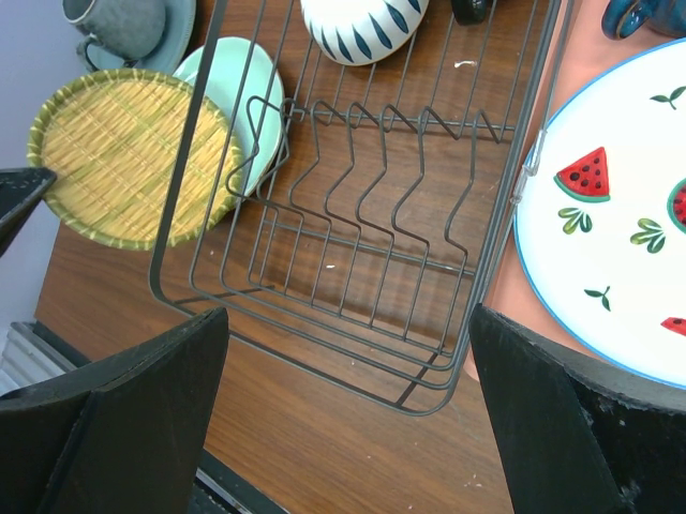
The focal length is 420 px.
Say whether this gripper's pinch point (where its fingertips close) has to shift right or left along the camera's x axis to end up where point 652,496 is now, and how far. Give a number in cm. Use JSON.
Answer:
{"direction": "right", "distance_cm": 4.7}

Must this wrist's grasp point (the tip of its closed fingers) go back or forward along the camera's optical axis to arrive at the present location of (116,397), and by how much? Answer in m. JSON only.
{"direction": "back", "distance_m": 0.071}

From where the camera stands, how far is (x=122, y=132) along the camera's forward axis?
37.4 cm

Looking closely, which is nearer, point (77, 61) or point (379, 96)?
point (379, 96)

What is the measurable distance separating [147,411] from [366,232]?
0.970 feet

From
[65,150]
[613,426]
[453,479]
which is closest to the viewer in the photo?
[613,426]

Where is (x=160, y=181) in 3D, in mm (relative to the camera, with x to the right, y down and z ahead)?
(-172, -74, 378)

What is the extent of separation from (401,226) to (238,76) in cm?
25.1

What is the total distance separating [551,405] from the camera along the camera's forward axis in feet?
0.291

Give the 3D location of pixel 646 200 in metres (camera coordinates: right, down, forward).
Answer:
(0.182, -0.039, 0.257)

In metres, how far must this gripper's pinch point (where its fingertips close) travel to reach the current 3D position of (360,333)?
0.223

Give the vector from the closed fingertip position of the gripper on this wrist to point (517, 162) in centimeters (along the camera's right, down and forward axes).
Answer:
(11.0, -8.4, 12.5)

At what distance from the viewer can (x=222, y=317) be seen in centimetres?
14.3

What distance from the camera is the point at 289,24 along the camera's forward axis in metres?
0.438

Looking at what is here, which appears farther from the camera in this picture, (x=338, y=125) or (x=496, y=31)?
(x=338, y=125)

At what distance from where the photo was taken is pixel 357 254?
376 mm

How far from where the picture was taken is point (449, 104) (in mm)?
349

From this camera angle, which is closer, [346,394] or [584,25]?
[584,25]

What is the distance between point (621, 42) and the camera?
0.911 ft

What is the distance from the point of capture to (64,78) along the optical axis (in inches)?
22.89

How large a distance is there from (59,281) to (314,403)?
450 millimetres

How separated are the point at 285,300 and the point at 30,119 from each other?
1.520 ft

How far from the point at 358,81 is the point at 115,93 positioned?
0.719 ft

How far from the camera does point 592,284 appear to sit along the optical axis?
265 mm

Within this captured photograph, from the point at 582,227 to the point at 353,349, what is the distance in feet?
0.668

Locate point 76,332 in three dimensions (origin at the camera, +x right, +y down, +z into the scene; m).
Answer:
(-0.372, 0.093, 0.565)

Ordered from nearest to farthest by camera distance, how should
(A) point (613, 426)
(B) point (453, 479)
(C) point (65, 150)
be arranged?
(A) point (613, 426) → (B) point (453, 479) → (C) point (65, 150)
